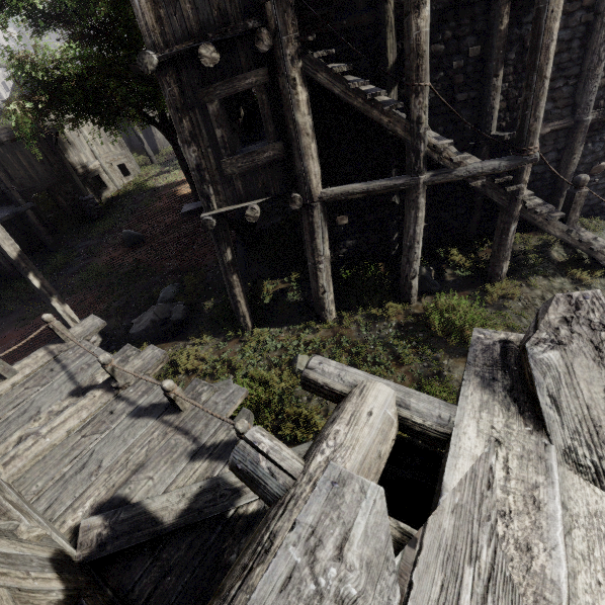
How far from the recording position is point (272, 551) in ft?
4.46

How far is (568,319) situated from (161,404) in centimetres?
569

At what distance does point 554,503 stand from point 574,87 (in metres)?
10.7

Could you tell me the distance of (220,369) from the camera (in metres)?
8.30

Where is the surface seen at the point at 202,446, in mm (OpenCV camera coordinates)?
(-1500, 2183, 4867)

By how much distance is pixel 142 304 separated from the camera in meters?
11.5

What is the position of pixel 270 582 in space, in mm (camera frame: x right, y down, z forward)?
(-122, 1084, 1231)

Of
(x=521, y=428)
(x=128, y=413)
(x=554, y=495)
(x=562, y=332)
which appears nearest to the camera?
(x=554, y=495)

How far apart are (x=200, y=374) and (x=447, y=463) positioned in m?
7.73

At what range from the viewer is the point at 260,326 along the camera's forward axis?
30.7 ft

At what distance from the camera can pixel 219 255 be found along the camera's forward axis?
794 centimetres

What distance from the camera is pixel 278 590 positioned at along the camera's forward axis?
1207 mm

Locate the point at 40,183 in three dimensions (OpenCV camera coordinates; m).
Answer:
(-14.43, -6.54, 18.34)

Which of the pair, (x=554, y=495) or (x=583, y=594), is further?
(x=554, y=495)

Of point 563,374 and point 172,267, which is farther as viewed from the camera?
point 172,267

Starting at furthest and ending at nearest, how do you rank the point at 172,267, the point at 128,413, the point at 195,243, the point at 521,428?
the point at 195,243
the point at 172,267
the point at 128,413
the point at 521,428

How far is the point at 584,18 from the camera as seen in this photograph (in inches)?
288

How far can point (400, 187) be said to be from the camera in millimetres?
7067

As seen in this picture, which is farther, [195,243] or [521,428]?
[195,243]

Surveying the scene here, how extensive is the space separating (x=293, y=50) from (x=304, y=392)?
6.68 metres

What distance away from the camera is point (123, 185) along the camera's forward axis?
915 inches

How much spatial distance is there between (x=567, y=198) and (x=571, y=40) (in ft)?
11.9

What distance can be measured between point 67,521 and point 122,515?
2.85 ft
